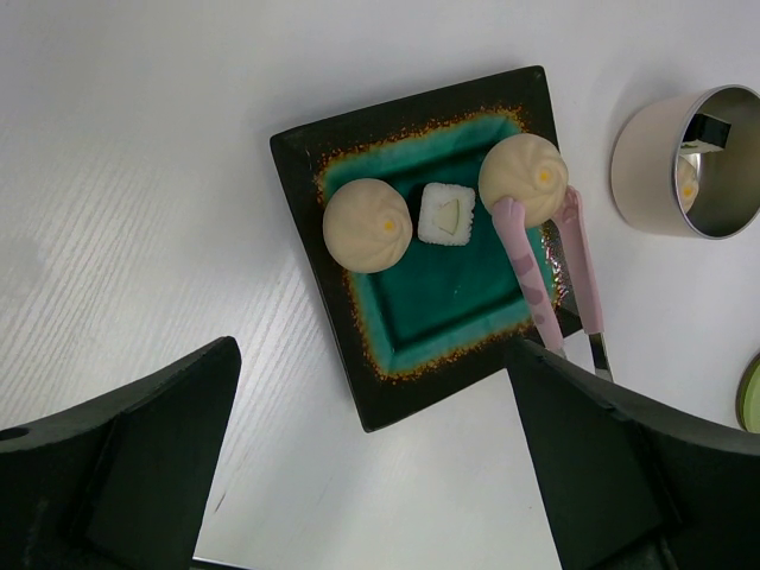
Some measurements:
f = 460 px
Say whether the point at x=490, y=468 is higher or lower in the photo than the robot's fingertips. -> lower
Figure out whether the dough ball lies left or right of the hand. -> right
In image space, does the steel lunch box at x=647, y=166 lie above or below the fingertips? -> above
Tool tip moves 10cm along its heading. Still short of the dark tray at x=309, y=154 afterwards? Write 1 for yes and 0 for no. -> 1
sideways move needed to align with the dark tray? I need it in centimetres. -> 4 to the left
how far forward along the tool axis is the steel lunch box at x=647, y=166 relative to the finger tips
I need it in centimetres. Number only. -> 23
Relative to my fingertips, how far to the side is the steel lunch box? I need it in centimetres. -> 21 to the right
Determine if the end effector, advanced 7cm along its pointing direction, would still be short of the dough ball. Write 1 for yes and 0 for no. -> 1
